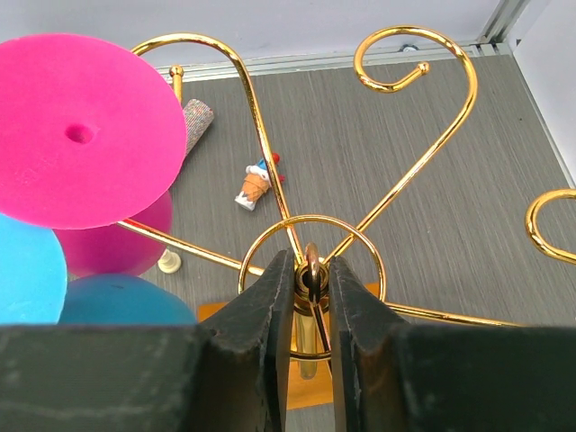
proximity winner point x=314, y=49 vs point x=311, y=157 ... Point x=311, y=157
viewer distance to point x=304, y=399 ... 41.2 centimeters
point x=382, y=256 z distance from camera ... 48.6 centimeters
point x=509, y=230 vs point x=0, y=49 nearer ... Point x=0, y=49
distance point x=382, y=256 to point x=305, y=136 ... 20.0 centimeters
